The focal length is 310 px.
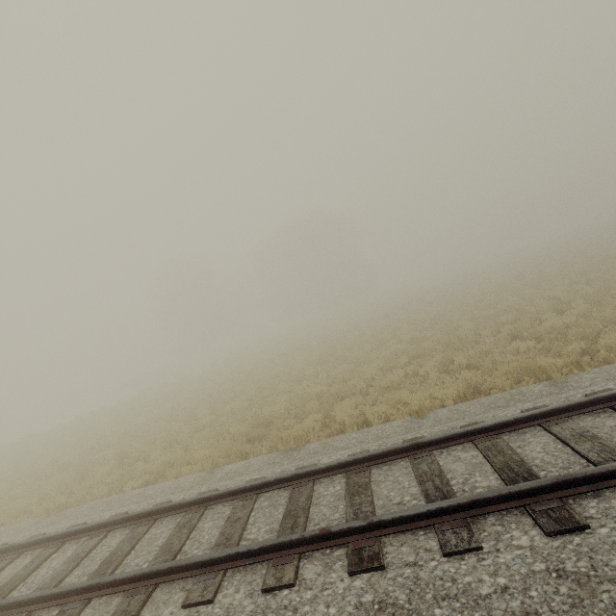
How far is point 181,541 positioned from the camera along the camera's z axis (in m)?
5.05

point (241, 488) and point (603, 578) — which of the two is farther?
point (241, 488)

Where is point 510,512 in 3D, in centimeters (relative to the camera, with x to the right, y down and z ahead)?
(240, 242, 364)

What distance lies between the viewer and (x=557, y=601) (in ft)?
9.04

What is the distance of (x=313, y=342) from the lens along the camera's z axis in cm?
2517

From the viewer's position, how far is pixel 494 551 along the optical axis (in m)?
3.25

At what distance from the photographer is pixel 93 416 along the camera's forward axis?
24906 millimetres

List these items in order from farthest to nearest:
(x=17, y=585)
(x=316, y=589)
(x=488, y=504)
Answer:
1. (x=17, y=585)
2. (x=488, y=504)
3. (x=316, y=589)

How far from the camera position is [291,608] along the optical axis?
3.39 metres

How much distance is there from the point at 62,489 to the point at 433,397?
12.0 meters

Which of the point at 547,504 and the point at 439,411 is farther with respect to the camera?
the point at 439,411

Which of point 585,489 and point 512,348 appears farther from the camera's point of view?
point 512,348

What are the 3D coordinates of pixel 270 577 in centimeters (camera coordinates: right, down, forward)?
(-45, 331, 378)

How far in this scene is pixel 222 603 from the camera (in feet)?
12.2

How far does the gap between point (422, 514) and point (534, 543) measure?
113 cm

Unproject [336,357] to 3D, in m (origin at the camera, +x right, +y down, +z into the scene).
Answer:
(1.55, 2.71, 16.81)

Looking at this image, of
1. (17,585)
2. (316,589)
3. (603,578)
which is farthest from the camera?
(17,585)

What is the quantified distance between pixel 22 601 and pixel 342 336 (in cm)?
1929

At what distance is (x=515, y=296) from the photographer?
16281 millimetres

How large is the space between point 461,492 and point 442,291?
91.9 ft

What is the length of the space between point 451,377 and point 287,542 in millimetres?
7153
